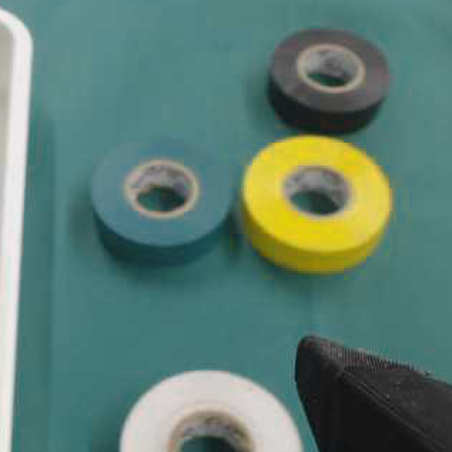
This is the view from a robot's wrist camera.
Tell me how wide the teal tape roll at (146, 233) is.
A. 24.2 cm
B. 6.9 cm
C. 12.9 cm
B. 6.9 cm
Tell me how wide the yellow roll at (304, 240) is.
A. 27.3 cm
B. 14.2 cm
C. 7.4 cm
C. 7.4 cm
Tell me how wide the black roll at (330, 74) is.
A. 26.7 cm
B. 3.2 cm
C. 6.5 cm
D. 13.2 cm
C. 6.5 cm
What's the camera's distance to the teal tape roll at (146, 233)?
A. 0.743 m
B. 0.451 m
B. 0.451 m
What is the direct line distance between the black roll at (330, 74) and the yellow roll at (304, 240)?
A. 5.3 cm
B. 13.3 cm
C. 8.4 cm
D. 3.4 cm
B. 13.3 cm
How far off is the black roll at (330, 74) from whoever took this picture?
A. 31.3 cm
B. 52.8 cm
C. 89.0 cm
B. 52.8 cm
